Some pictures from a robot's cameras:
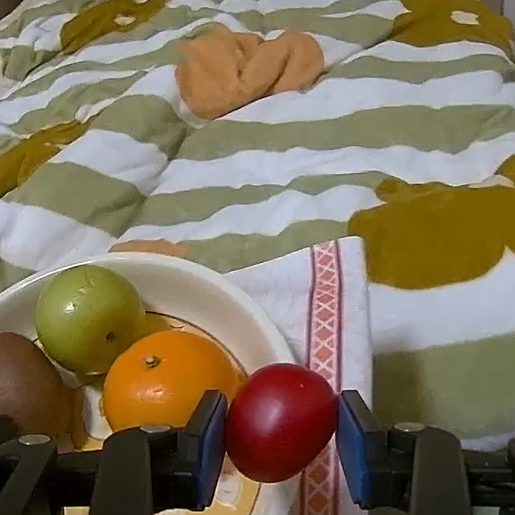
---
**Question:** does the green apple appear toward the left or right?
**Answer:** left

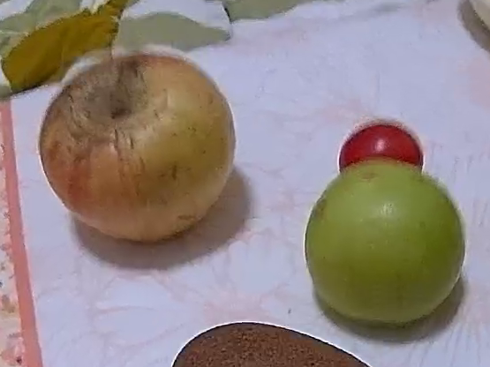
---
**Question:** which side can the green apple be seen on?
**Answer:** right

